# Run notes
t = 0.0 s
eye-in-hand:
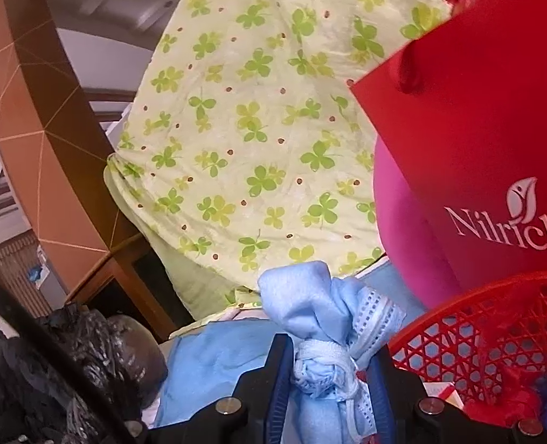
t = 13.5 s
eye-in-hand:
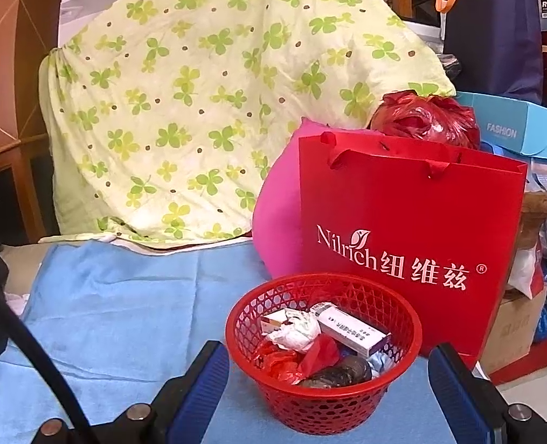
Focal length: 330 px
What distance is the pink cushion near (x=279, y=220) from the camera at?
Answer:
Roughly 691 millimeters.
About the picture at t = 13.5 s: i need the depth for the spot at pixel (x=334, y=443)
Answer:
Roughly 346 millimeters.
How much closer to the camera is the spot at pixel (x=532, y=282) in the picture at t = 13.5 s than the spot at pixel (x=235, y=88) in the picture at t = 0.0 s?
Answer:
332 millimeters.
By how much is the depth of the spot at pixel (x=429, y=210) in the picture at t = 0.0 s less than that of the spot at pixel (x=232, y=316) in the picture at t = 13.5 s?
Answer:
108 millimeters.
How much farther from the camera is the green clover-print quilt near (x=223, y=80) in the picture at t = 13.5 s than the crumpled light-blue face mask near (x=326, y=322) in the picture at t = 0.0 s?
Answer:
1022 millimeters.
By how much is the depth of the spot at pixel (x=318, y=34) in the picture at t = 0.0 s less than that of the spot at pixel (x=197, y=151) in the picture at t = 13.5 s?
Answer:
466 millimeters.
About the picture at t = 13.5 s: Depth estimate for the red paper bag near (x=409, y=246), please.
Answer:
Roughly 402 millimeters.
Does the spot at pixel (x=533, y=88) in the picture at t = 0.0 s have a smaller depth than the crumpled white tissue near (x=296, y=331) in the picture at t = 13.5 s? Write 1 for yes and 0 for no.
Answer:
1
